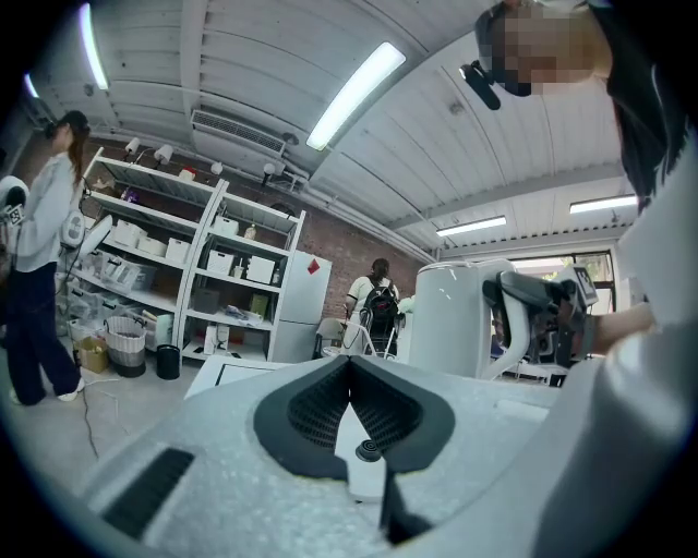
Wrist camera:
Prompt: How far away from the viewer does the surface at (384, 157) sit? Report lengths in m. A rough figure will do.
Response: 1.92 m.

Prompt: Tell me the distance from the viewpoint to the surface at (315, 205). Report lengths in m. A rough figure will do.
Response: 2.69 m.

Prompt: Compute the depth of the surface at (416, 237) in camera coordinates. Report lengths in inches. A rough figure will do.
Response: 160 in.

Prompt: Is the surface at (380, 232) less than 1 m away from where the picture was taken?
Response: No.

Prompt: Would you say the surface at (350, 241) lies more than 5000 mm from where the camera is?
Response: No.

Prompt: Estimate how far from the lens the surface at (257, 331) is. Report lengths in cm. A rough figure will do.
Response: 205 cm.

